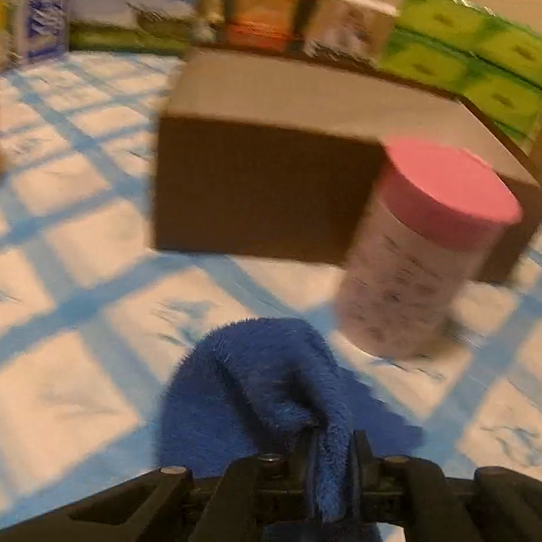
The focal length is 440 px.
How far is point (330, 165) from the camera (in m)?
0.296
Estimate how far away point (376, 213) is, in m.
0.269
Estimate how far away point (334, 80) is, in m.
0.463
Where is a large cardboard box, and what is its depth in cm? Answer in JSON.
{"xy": [270, 154], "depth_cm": 28.2}
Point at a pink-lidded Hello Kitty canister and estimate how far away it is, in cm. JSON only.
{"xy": [442, 207], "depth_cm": 23.1}
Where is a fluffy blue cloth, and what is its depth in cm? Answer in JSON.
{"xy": [257, 381], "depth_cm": 14.6}
